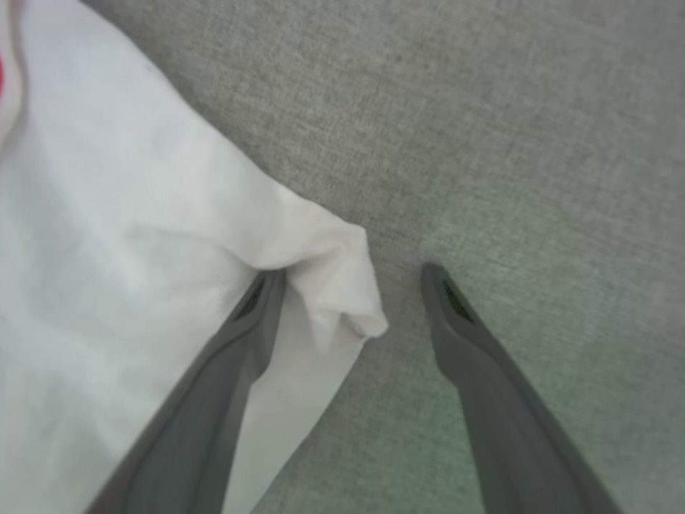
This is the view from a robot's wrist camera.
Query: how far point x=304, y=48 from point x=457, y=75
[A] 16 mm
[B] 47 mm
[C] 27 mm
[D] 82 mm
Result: B
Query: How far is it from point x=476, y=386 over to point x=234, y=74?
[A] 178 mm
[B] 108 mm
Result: B
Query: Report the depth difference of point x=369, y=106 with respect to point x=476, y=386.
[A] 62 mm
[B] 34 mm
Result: B
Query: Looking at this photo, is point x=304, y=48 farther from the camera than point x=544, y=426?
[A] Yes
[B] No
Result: A
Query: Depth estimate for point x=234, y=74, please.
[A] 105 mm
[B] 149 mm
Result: A
